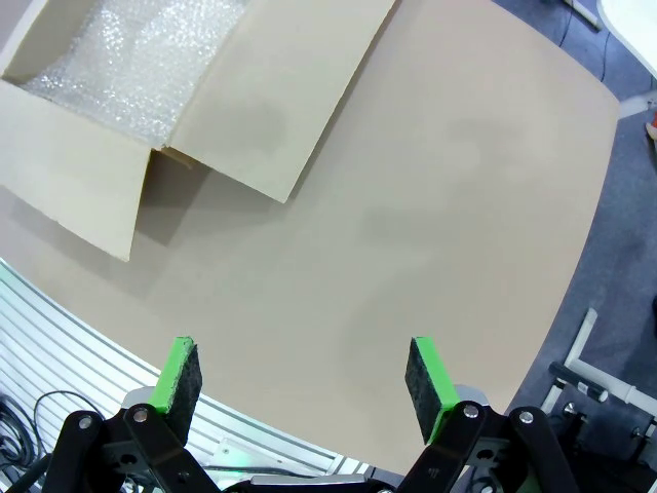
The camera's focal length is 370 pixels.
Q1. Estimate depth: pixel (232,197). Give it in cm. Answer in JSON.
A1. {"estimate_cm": 37.6}

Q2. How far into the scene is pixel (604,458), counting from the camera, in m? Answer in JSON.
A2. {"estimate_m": 1.103}

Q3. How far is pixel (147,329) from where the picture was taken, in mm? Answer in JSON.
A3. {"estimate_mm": 378}

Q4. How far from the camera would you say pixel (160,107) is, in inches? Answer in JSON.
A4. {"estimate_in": 14.0}

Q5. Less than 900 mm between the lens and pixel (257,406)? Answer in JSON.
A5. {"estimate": true}

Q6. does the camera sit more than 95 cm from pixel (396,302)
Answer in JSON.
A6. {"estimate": false}

